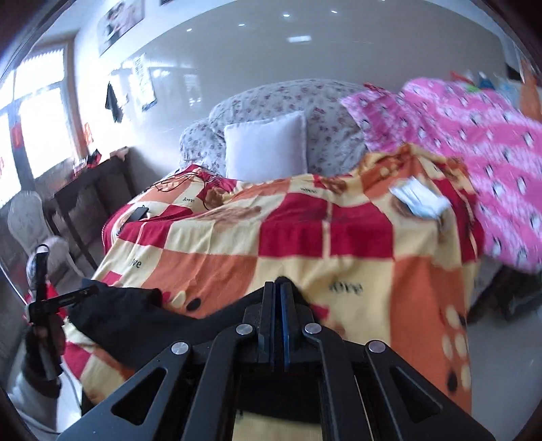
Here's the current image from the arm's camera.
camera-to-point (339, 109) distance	31.3 inches
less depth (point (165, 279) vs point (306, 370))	point (306, 370)
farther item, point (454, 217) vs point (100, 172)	point (100, 172)
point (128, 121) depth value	53.4 inches
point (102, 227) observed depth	77.9 inches
